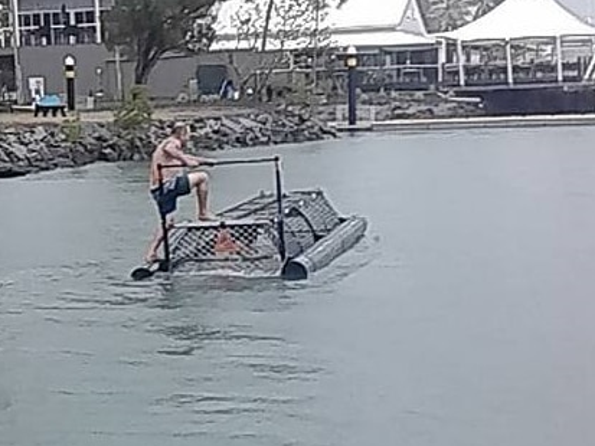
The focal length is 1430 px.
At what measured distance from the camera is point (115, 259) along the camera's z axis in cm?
1625

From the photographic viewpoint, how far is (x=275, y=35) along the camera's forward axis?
180 ft

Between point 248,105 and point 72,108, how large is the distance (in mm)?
9332

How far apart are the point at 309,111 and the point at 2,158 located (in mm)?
19086

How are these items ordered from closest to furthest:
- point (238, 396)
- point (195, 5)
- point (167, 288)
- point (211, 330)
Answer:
point (238, 396)
point (211, 330)
point (167, 288)
point (195, 5)

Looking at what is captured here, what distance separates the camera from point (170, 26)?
1923 inches

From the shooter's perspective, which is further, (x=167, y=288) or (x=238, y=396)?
(x=167, y=288)

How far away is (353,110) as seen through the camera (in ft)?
171

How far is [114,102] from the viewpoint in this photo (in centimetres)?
5132

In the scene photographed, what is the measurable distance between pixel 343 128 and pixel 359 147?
34.5 ft

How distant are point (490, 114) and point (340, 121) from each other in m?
8.37

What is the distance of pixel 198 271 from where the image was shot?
14405 mm

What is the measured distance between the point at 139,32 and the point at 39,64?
9140mm

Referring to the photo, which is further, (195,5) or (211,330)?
(195,5)

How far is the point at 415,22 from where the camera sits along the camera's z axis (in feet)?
218

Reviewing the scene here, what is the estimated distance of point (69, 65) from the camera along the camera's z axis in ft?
137

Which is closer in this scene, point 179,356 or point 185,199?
point 179,356

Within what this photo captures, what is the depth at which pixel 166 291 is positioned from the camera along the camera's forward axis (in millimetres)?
13626

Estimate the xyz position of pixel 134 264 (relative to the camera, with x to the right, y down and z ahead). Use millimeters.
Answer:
(-1795, 453, 15736)

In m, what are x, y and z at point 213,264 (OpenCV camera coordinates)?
(-0.85, 0.42, 14.46)

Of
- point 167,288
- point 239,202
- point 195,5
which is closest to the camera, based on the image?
point 167,288

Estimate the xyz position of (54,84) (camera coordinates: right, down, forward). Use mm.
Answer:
(-9608, -5487, 56201)

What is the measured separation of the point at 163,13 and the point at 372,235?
31.0 meters
